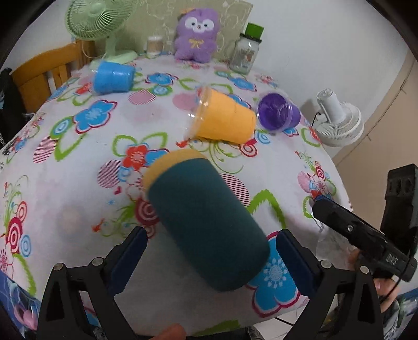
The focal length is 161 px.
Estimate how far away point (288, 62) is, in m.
0.493
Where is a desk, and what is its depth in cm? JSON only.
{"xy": [78, 162], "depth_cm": 15.5}
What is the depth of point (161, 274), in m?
0.122
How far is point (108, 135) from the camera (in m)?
0.186
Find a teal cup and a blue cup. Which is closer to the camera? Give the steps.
Teal cup: at (203, 225), depth: about 11.3 cm
Blue cup: at (113, 77), depth: about 20.6 cm
Comparison: 11.3 < 20.6
Answer: teal cup
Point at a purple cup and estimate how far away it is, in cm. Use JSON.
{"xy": [277, 115], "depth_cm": 26.9}
